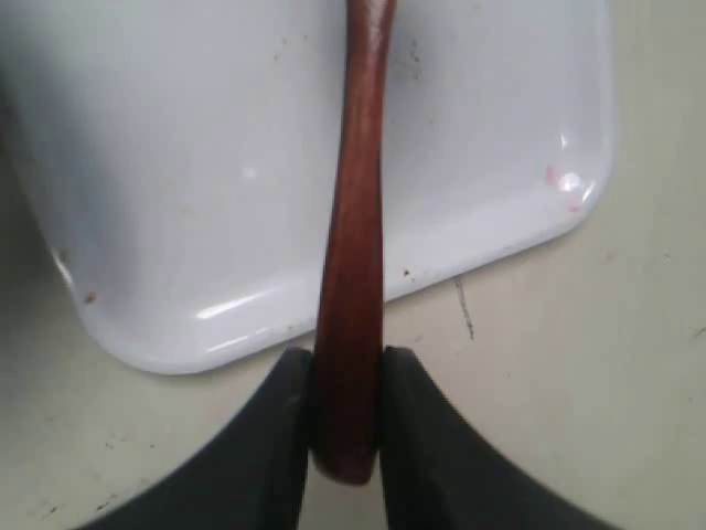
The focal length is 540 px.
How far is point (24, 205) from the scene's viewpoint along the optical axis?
14.8cm

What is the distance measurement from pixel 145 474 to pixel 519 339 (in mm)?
151

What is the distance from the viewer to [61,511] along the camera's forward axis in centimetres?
17.3

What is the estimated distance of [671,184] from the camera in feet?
0.789

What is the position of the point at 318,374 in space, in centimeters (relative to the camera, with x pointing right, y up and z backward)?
(-0.7, -2.6, -10.6)

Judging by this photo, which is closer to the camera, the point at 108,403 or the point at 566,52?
the point at 108,403

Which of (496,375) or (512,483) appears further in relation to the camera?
(496,375)

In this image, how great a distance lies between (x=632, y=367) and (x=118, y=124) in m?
0.245

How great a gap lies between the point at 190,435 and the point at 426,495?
0.450 ft

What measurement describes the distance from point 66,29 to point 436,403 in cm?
13.0

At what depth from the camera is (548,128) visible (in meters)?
0.205

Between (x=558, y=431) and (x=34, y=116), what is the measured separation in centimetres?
24.1

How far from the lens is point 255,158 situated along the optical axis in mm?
167

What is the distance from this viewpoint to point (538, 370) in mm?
239

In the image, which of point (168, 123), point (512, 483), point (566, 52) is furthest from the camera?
point (566, 52)

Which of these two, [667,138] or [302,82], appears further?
[667,138]

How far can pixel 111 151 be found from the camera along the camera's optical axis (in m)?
0.152

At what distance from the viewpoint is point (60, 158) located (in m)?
0.147

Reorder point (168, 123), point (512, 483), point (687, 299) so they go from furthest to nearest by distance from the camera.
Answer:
point (687, 299) > point (168, 123) > point (512, 483)

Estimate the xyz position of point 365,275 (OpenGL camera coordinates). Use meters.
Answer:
(0.003, -0.006, -0.105)

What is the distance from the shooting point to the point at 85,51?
0.472 feet

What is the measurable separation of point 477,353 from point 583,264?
6.0 cm

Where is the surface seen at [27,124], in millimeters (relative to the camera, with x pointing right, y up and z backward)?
(-84, 30, -142)
